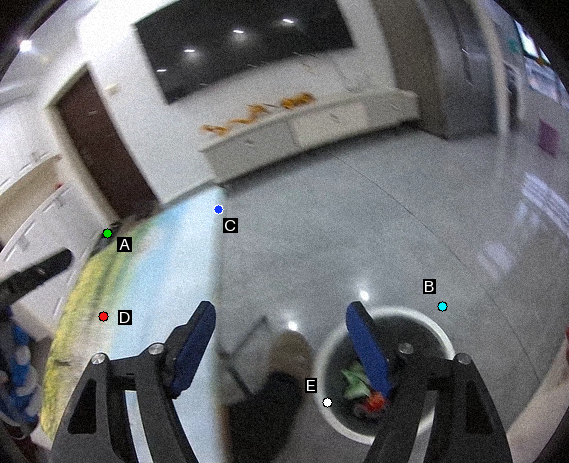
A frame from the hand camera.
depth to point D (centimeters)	29.5
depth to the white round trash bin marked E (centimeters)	28.7
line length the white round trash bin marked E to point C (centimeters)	39.7
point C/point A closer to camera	point C
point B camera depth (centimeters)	54.6
